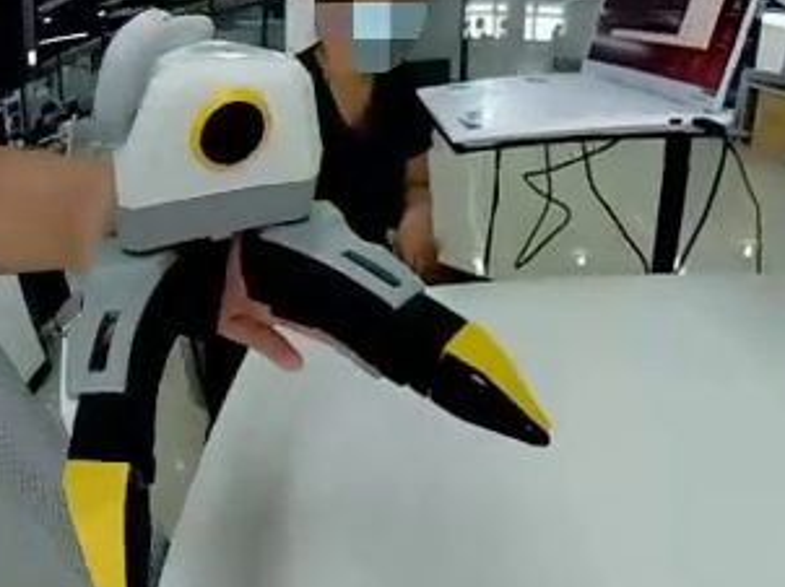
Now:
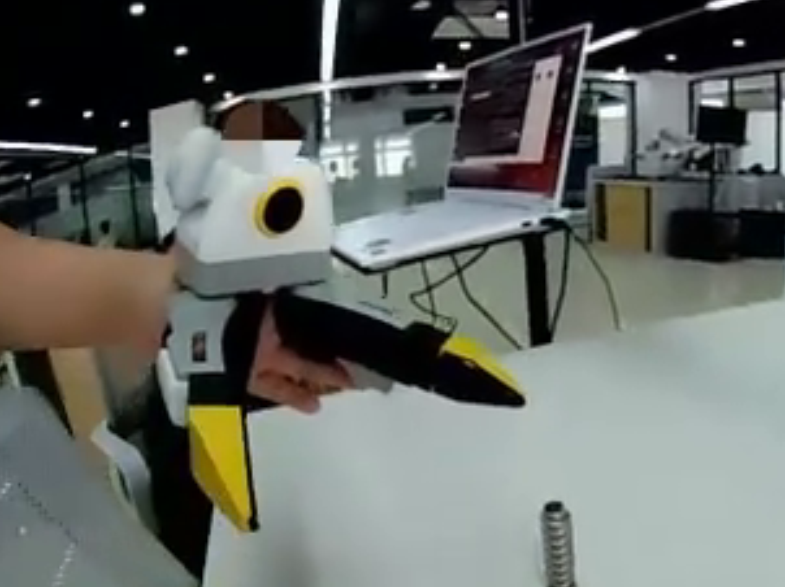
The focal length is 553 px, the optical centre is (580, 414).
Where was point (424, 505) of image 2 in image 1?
[466, 493]
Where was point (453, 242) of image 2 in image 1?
[577, 129]
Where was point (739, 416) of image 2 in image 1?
out of view
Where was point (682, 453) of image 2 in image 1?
out of view
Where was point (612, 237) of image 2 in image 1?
[757, 145]
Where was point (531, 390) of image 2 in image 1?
[644, 331]
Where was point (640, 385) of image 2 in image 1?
[779, 355]
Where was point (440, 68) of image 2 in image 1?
out of view
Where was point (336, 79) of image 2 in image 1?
out of view
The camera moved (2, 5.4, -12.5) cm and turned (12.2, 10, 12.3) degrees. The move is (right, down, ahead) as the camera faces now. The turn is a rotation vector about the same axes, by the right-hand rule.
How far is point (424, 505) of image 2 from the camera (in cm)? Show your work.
In image 1: (466, 493)
Lens distortion: small
Without the rotation = (466, 493) rotated by (-12.2, -10, -12.3) degrees = (386, 663)
Parallax in y = 663 - 505 = 158 px
Pixels from centre = 663 - 414 = 249 px
Depth = (focal length * move down - pixels from centre * move ahead) / parallax = (553 * 5.4 - 249 * (-12.5)) / 158 = (2986.2 - (-3112.5)) / 158 = 6098.7 / 158 = 38.6 cm
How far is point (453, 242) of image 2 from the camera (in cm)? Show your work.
In image 1: (577, 129)
Lens distortion: too large to triangulate
Depth by eye ≈ 60.4 cm
